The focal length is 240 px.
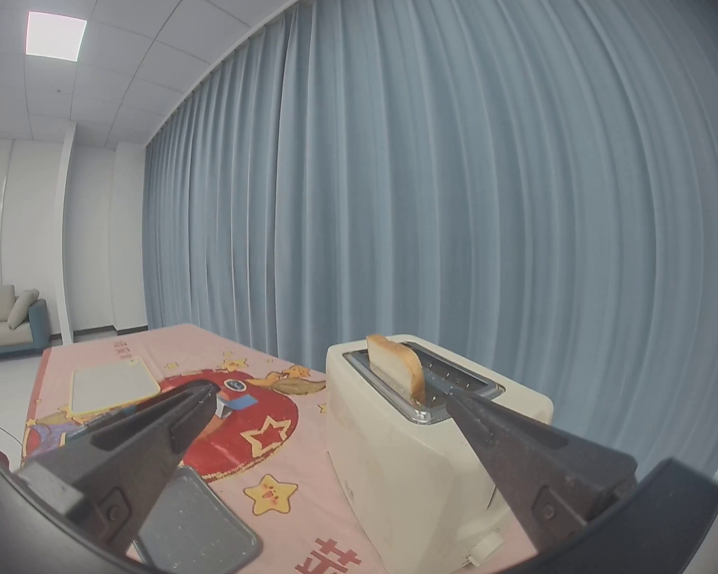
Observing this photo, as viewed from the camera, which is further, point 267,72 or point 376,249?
point 267,72

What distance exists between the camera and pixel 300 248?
122.2 centimetres

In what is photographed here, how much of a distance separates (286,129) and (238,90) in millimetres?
815

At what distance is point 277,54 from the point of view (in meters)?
1.14

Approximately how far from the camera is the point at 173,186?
200.0cm

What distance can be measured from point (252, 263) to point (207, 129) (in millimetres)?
1405

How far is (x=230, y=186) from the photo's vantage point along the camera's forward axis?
4.782 feet

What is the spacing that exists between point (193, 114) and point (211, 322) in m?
2.05

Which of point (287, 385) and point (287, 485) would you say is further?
point (287, 385)

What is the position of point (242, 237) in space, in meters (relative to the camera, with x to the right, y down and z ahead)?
(-0.731, -0.307, 1.414)

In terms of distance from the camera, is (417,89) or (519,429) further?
(417,89)

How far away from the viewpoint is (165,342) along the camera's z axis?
663 millimetres

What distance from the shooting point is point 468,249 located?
85.4 centimetres

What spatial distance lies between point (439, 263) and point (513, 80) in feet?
2.50

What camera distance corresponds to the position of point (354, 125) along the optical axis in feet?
3.18

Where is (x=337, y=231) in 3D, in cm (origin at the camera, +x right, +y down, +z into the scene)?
(-10.2, -26.4, 113.7)

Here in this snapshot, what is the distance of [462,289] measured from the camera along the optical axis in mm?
869

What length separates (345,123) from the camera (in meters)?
0.97

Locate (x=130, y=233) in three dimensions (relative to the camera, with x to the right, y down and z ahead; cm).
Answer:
(-329.4, -74.1, 260.9)

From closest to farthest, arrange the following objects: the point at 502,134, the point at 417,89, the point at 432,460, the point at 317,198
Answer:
1. the point at 432,460
2. the point at 502,134
3. the point at 417,89
4. the point at 317,198

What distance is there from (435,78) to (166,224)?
2.77 metres

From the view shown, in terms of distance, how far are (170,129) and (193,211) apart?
5.002ft

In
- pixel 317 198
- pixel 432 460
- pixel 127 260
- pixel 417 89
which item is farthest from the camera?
pixel 127 260
